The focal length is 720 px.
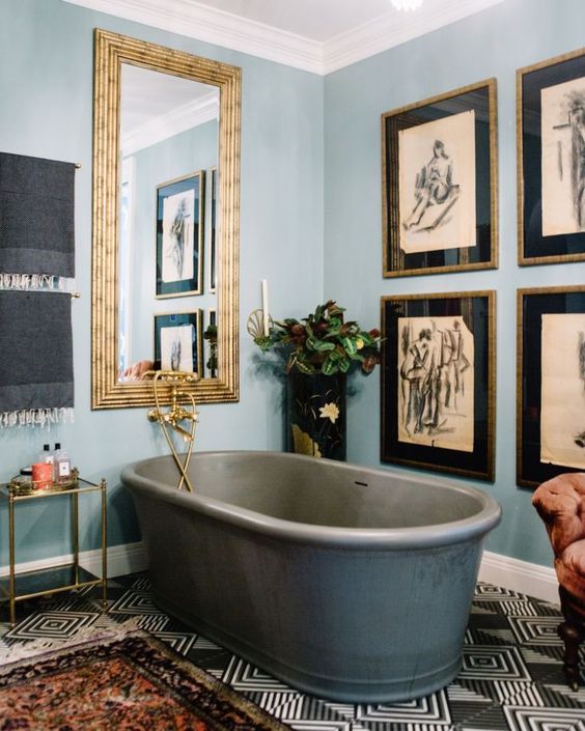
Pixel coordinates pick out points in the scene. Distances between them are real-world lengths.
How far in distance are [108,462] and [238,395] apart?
0.79 metres

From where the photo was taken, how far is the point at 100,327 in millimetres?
3322

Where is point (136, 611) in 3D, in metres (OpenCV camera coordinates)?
(-0.64, 1.01, 2.95)

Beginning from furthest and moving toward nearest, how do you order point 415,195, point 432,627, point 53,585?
point 415,195, point 53,585, point 432,627

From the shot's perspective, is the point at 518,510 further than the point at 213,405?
No

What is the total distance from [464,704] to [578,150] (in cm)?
213

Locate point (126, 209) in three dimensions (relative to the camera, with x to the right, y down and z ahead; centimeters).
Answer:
(-79, -73, 339)

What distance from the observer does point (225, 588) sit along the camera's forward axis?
2.48 meters

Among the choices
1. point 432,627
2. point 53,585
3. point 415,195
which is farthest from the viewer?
point 415,195

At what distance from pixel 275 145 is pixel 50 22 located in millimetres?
1297

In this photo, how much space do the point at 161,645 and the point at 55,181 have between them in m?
1.96

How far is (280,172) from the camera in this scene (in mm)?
3988

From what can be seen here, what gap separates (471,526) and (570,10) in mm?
2164

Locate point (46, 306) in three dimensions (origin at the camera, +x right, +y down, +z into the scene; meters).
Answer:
(-1.06, -0.25, 3.09)

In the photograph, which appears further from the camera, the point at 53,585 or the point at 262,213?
the point at 262,213

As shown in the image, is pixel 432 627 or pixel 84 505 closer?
pixel 432 627

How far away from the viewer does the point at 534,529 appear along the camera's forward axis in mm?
3104

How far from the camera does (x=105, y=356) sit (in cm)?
334

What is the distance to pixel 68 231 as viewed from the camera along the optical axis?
315 centimetres

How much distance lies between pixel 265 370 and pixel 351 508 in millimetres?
1060

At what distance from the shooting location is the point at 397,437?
3689 millimetres

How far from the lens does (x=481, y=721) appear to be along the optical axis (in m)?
2.11

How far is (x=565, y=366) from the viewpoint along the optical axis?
2.96 m
